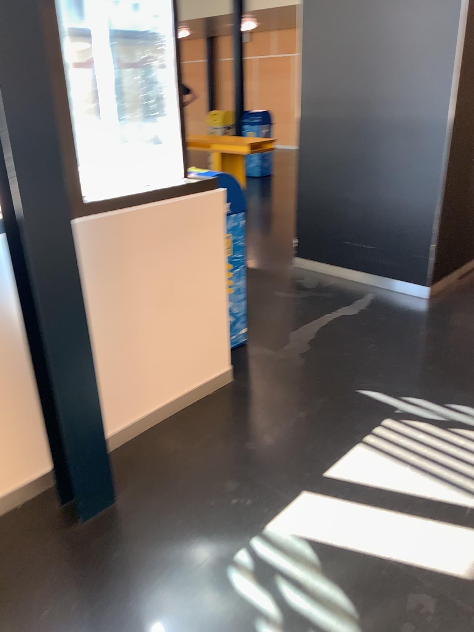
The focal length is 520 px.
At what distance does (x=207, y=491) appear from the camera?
2.12 meters

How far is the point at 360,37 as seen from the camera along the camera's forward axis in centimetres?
359

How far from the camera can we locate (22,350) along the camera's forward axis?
1.88m

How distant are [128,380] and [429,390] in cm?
155

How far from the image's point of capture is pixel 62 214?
5.50 ft

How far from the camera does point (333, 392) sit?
9.10ft

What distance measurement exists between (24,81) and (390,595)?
1882 millimetres

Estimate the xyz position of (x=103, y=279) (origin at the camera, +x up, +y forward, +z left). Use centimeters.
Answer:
(12, 216, 55)

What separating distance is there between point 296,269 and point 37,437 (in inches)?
115

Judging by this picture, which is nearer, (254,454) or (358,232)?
(254,454)

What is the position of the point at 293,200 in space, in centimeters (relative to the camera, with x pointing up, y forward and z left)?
(92, 442, -49)

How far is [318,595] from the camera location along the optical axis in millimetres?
1674

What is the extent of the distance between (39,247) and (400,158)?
284 cm

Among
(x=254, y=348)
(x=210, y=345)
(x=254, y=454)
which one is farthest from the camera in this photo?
(x=254, y=348)

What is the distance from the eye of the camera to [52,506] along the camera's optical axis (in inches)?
80.8

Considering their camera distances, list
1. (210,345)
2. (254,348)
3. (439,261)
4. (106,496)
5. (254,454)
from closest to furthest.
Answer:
(106,496) → (254,454) → (210,345) → (254,348) → (439,261)

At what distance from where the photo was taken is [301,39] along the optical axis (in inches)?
152

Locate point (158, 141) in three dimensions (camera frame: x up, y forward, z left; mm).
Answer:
(757, 2355, 351)

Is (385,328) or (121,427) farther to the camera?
(385,328)

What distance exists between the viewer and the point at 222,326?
9.49 ft

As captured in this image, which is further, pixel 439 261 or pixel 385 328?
pixel 439 261

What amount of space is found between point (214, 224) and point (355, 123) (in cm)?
177

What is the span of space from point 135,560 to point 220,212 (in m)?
1.66
